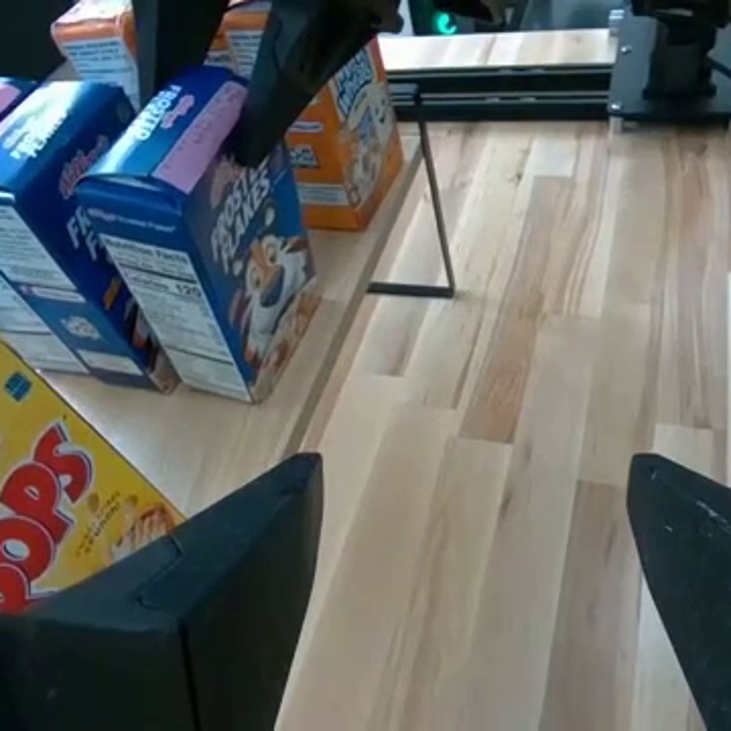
proximity winner the blue cereal box at (197, 220) vs the orange box at (346, 145):
The blue cereal box
width of the blue cereal box at (197, 220) in scene:
3 inches
